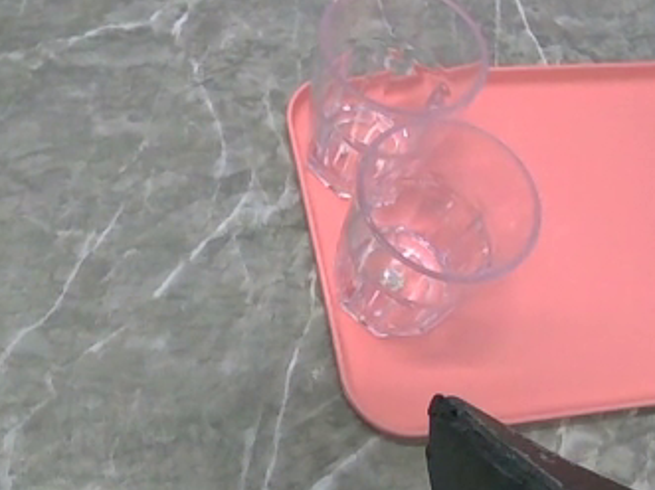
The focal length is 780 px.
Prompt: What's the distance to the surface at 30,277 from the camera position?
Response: 38.6 centimetres

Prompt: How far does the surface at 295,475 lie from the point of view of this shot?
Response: 36.9 centimetres

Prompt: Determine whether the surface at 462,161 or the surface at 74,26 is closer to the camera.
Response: The surface at 462,161

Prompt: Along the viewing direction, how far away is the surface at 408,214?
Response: 44.1 centimetres

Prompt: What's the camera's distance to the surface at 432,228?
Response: 43.9 centimetres

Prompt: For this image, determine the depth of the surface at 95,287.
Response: 39.1 centimetres

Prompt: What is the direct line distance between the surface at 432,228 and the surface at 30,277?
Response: 21.8 centimetres

